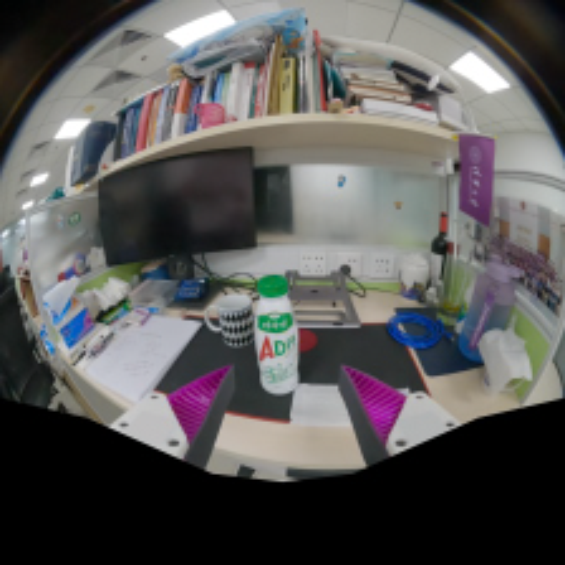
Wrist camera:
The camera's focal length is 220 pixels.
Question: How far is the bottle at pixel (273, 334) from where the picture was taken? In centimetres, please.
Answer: It's about 29.4 centimetres away.

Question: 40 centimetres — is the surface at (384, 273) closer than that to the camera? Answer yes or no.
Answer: no

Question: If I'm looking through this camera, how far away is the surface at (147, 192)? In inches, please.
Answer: Approximately 21.9 inches.

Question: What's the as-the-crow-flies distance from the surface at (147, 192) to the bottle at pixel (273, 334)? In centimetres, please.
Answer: I get 60.3 centimetres.

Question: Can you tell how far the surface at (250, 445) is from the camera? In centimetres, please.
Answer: 25.4 centimetres from the camera.

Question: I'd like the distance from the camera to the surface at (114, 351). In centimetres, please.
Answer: Roughly 40.9 centimetres.

